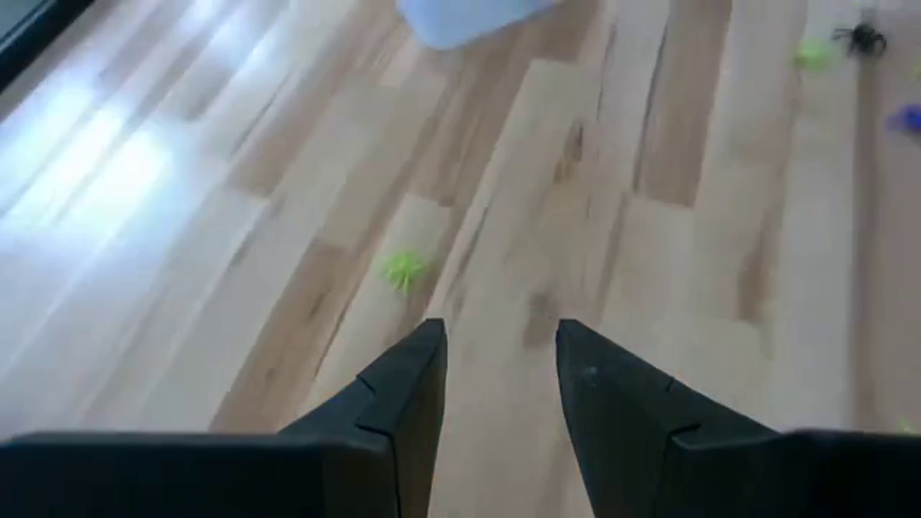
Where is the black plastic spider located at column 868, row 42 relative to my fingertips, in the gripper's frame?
right by 28.0cm, then up by 9.1cm, then forward by 27.1cm
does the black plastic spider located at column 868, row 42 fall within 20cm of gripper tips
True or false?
false
